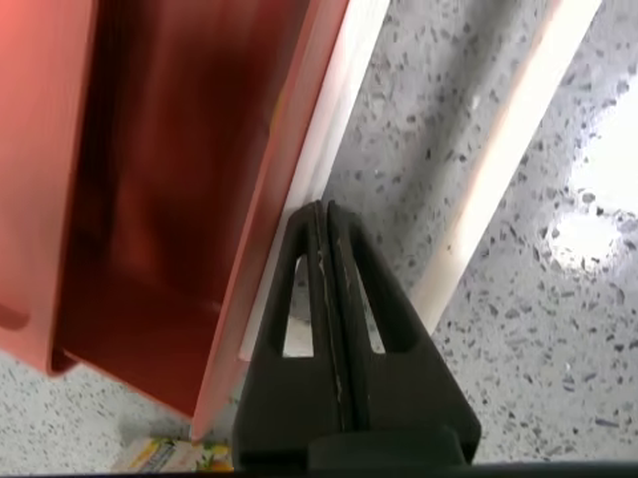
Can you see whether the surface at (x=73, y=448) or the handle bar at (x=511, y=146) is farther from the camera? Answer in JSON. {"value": "surface at (x=73, y=448)"}
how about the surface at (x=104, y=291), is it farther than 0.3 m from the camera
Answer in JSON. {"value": false}
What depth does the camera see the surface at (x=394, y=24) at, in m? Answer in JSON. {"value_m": 0.151}
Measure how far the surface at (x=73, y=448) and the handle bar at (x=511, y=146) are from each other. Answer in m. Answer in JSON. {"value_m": 0.289}
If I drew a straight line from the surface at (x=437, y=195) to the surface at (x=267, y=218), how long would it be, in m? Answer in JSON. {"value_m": 0.080}
